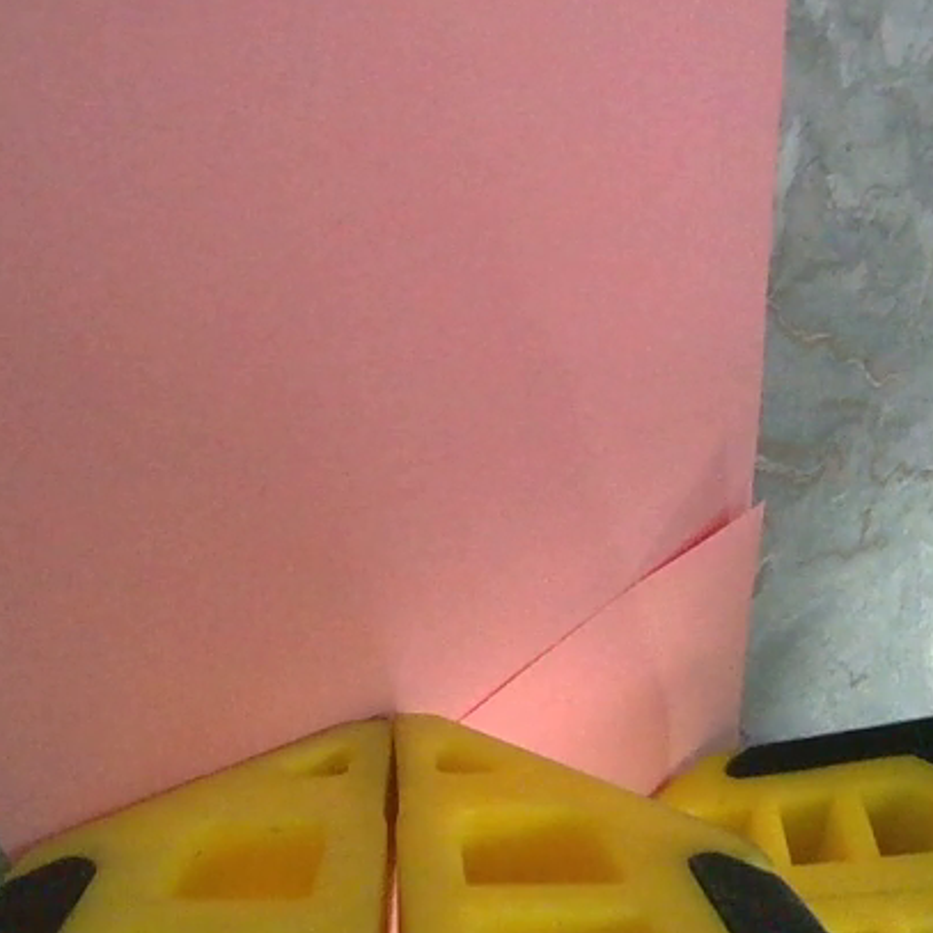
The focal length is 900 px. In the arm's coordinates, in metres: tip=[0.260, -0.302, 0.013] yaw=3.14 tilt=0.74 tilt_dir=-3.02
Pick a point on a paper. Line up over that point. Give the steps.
Paper: pixel (209, 289)
Where the gripper would land: (380, 763)
Offset right in the image ≈ -0.017 m
Offset up in the image ≈ 0.052 m
Image right, in the arm's axes = (cos(yaw), sin(yaw)) = (cos(3.14), sin(3.14)) = (-1.000, 0.002)
Image up, in the arm's axes = (-sin(yaw), cos(yaw)) = (-0.002, -1.000)
Move = offset right × image right + offset up × image up = -0.017 × (-1.000, 0.002) + 0.052 × (-0.002, -1.000) = (0.017, -0.052) m
Target = tip + move = (0.260, -0.302) + (0.017, -0.052) = (0.277, -0.354) m
Distance to move = √(0.017² + (-0.052)²) = 0.055 m
Lined up to begin with (within 0.02 m)? 0.055 ≥ 0.02, so no
